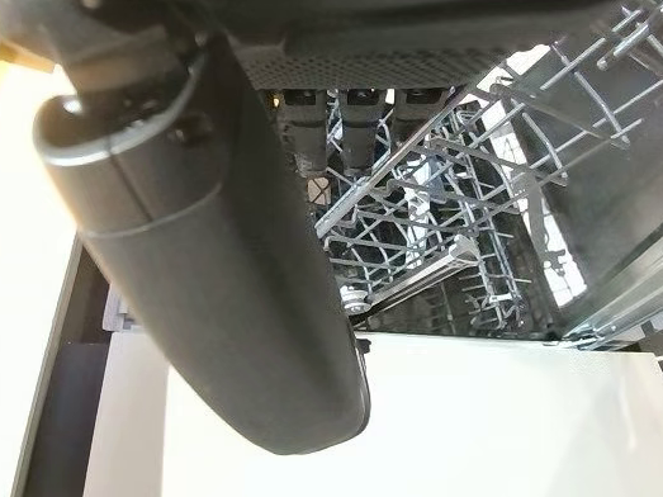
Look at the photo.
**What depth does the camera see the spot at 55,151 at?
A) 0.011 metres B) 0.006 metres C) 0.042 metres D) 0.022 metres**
C

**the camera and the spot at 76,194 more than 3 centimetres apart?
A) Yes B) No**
A

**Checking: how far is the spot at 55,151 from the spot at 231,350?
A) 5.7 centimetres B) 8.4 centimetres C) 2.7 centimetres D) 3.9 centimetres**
D

